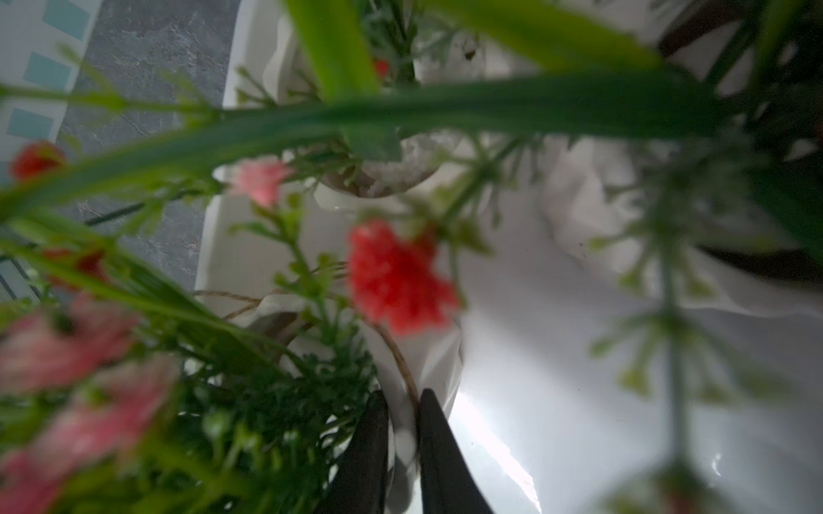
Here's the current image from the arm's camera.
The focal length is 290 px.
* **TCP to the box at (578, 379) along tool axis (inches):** 1.6
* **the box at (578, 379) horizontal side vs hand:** right
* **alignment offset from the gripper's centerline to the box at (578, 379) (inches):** right by 3.4, down by 1.2
